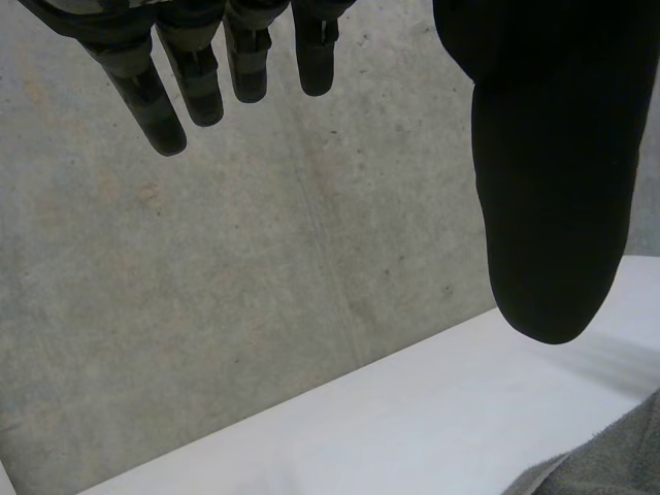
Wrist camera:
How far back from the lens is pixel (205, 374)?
67.5 cm
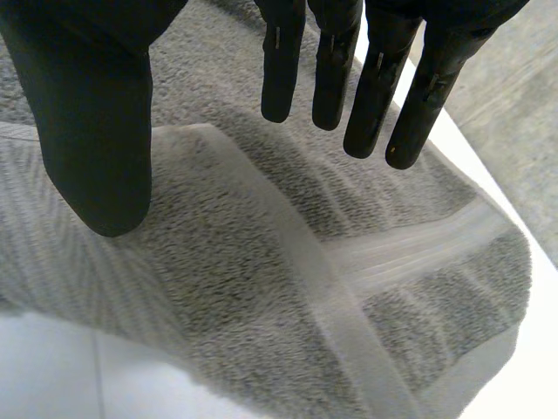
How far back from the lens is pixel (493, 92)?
51.0 cm
